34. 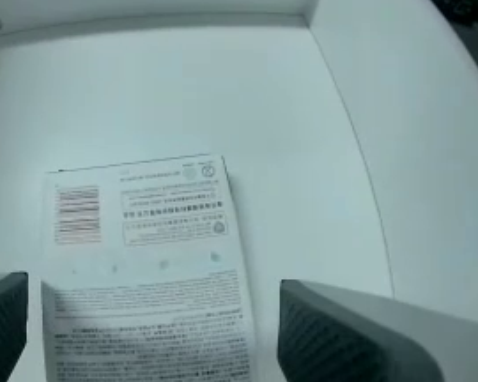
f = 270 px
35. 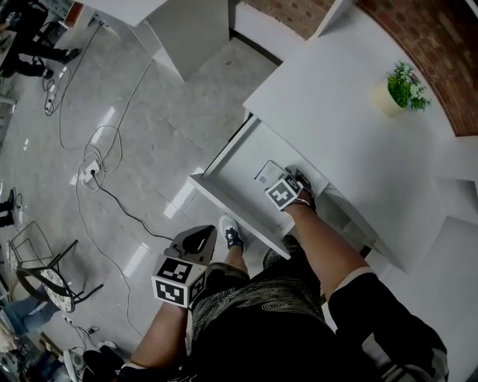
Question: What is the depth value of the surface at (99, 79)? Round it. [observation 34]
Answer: 14 cm.

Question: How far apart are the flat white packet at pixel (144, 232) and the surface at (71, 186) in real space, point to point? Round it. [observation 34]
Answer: 3 cm.

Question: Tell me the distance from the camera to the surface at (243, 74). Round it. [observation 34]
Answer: 17 cm.

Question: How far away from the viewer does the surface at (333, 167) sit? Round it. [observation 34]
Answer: 16 cm.

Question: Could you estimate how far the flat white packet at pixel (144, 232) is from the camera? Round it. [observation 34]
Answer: 9 cm.

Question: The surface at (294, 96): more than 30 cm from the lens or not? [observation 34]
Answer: Nope.

